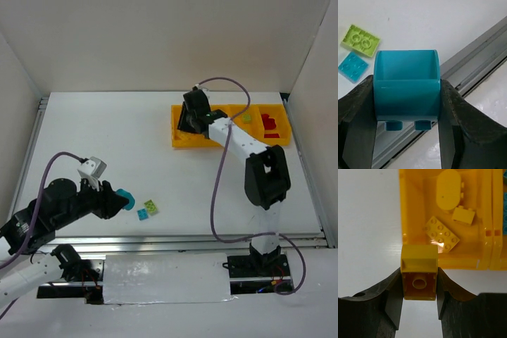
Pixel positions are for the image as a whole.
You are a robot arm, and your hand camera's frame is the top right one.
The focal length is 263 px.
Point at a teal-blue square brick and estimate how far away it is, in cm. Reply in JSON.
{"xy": [405, 84], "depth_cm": 12.6}
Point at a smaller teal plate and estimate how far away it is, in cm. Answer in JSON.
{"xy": [352, 67], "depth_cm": 36.0}
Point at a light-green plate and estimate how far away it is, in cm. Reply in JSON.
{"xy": [360, 40], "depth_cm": 37.1}
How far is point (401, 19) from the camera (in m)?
0.426
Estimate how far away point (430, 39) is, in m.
0.439
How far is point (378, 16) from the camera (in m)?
0.412
